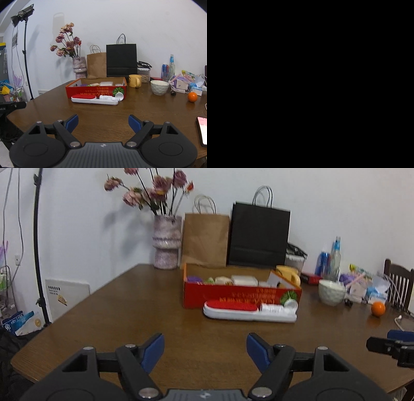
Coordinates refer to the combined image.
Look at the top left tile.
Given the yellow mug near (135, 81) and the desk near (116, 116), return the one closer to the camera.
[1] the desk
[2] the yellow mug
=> [1]
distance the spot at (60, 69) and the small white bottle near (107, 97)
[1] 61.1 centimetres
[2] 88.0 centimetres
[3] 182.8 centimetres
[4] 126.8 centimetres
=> [2]
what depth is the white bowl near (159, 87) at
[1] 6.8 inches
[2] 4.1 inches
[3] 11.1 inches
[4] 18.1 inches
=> [4]
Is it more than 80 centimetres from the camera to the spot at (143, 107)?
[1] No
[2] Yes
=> [1]
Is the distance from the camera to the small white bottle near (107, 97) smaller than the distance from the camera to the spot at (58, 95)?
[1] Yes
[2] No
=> [1]
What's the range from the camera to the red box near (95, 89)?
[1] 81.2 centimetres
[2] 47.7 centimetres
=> [2]
